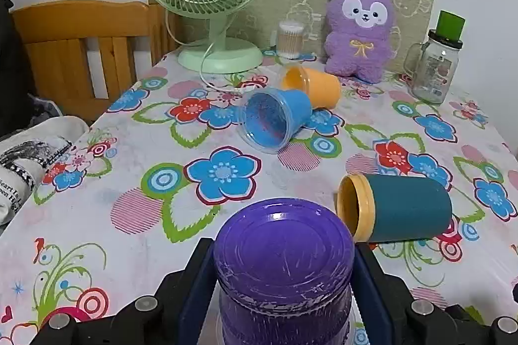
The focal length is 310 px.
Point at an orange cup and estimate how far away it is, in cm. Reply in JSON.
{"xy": [323, 87], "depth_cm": 43.2}
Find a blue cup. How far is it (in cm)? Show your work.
Location: (262, 112)
Opposite edges: (273, 153), (278, 89)
Span in the image = sqrt((278 - 273)^2 + (153 - 89)^2) = 64 px
Actual span ≈ 7.8 cm
Depth = focal length * actual span / span in the image = 310 * 7.8 / 64 = 37.8 cm
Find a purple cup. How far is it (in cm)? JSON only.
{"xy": [282, 253], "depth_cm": 10.6}
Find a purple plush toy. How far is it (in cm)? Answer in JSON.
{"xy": [359, 11], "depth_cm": 52.9}
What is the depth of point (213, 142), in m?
0.385
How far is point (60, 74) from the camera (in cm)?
71.1
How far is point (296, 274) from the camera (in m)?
0.100
